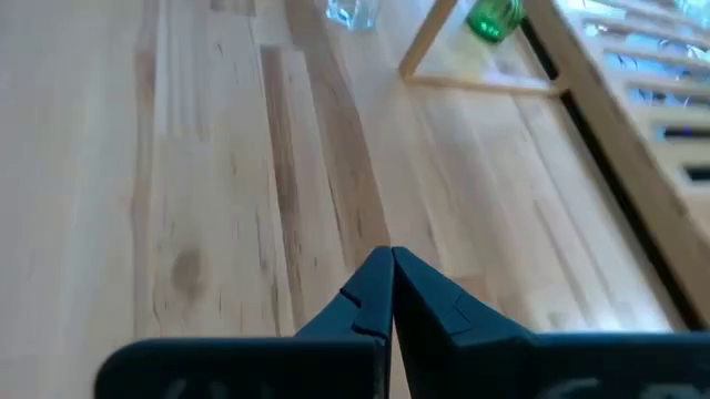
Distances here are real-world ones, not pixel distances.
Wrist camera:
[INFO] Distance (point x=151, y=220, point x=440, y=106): 30.4 cm
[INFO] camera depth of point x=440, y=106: 40.1 cm
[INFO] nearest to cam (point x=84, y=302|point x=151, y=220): Point x=84, y=302
